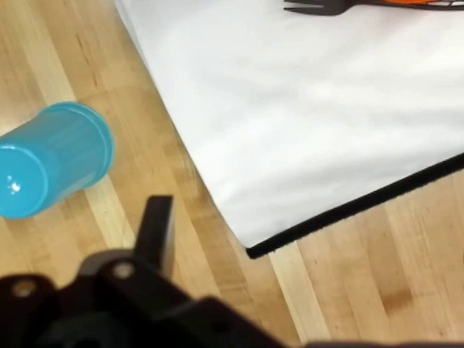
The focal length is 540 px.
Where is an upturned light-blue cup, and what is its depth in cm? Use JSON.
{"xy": [44, 161], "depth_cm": 34.6}
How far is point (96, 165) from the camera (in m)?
0.426
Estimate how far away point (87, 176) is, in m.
0.409
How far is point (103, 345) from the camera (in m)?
0.113
